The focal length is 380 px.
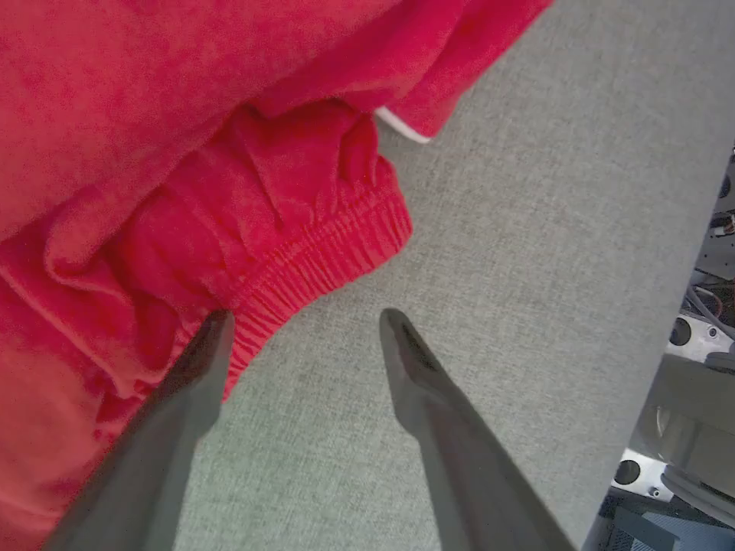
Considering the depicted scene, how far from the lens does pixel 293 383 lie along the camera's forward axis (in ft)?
0.408

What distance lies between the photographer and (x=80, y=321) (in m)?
0.086

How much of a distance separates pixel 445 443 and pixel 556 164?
0.114 m

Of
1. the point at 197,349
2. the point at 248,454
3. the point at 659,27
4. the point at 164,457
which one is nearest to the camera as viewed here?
the point at 164,457

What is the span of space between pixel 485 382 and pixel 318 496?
0.070 metres

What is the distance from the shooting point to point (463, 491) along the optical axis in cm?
6.1

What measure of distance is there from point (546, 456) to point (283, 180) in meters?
0.139

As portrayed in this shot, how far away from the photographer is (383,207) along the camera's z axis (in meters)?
0.109

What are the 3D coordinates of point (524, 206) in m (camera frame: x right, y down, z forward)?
(0.055, -0.024, 0.140)

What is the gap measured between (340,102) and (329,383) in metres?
0.087

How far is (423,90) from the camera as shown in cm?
10.5

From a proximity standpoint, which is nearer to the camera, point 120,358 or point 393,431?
point 120,358

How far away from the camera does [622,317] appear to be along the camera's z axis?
0.506 feet

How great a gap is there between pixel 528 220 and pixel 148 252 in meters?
0.124

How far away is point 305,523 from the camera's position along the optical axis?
129mm

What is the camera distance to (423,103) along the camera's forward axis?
0.352 ft

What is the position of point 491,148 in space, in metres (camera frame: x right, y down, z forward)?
(0.043, -0.044, 0.136)

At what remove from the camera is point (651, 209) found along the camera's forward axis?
0.501ft

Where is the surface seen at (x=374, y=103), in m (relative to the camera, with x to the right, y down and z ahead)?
(0.002, -0.045, 0.098)

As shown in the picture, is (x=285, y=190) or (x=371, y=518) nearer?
(x=285, y=190)

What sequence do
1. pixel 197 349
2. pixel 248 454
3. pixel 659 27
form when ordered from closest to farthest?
pixel 197 349
pixel 248 454
pixel 659 27

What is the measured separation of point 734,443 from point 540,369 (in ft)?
0.904
